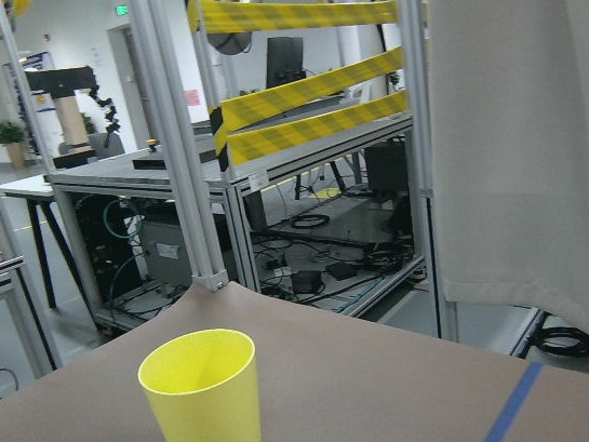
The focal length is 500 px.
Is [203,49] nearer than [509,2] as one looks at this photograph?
No

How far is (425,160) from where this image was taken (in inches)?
41.13

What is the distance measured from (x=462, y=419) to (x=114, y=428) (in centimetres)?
28.3

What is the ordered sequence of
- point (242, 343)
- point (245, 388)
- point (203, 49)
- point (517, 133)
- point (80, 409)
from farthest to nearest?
1. point (203, 49)
2. point (517, 133)
3. point (80, 409)
4. point (242, 343)
5. point (245, 388)

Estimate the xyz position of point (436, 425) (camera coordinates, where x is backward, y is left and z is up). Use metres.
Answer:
(-0.360, -0.103, -0.149)

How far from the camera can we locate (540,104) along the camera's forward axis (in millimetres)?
866

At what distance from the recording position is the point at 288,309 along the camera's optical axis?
57.7 cm

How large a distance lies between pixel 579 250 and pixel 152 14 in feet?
2.590

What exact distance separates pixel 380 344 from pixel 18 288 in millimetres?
875

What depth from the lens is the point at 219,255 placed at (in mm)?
637

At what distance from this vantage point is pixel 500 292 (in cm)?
102.7

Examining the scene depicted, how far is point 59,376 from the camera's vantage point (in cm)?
51.6

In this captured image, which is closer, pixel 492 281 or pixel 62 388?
pixel 62 388

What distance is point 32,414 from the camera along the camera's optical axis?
1.511 ft

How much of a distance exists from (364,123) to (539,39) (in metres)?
1.253

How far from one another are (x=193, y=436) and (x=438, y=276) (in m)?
0.903

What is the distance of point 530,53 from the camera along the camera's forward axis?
851mm

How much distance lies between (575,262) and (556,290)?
79 mm

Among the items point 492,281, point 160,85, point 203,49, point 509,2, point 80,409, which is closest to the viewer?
point 80,409

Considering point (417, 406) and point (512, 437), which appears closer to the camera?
point (512, 437)

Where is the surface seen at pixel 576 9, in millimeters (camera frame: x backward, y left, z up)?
(-732, -414, 311)

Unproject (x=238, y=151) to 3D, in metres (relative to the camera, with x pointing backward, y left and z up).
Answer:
(-1.551, 0.172, 0.212)

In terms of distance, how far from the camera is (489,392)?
15.06 inches
